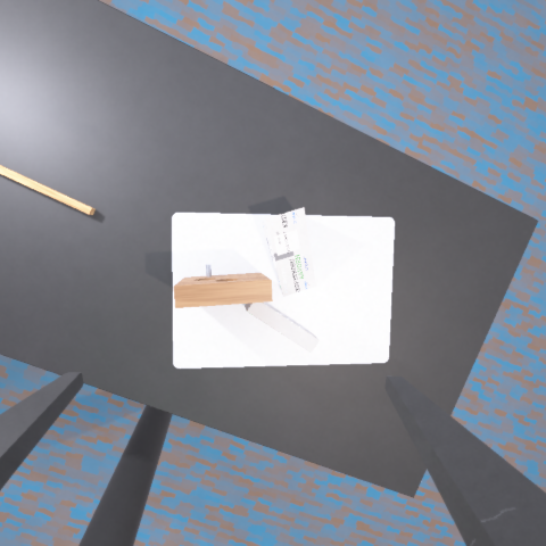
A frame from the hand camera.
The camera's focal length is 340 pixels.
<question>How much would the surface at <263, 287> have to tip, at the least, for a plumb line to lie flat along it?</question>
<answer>89 degrees.</answer>
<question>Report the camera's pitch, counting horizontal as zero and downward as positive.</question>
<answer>80 degrees.</answer>
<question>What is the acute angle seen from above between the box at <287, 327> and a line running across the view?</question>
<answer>34 degrees.</answer>
